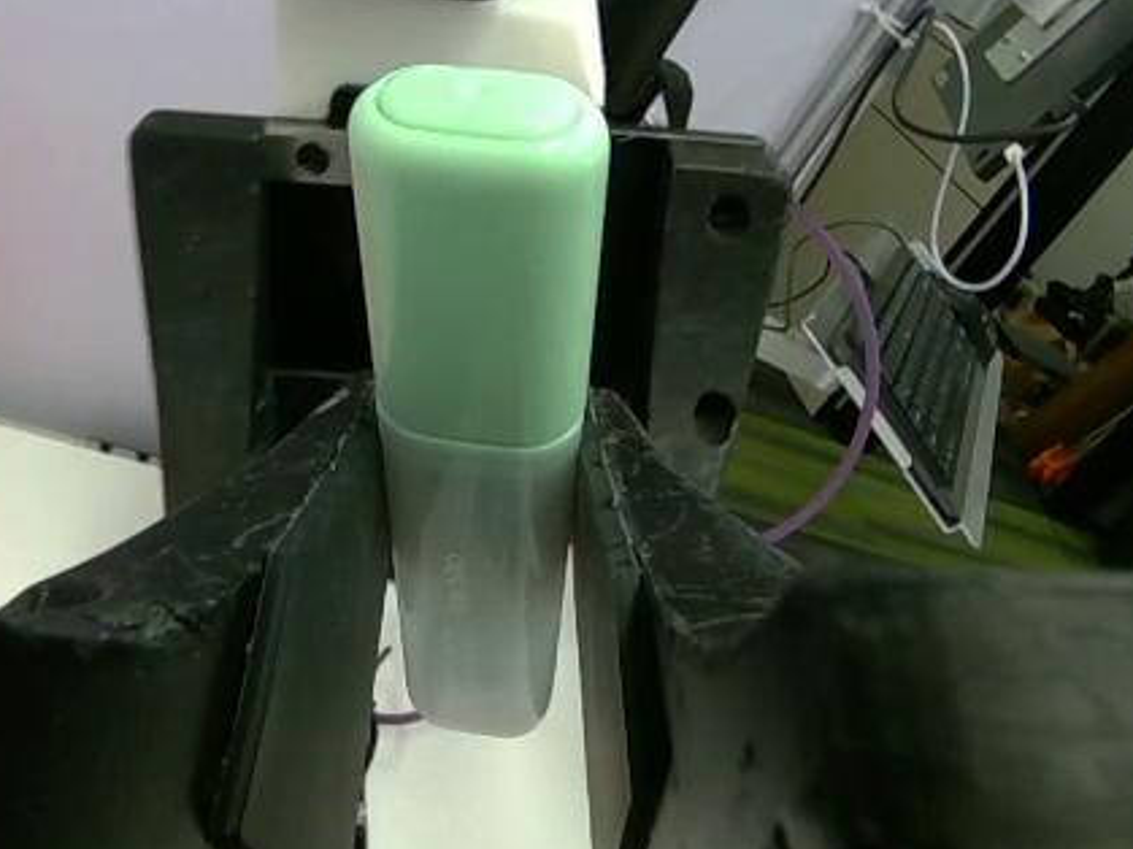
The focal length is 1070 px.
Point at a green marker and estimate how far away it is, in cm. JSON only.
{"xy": [479, 166], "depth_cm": 9.1}
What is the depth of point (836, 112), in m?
0.773
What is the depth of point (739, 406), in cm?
18.6
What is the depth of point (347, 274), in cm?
19.4
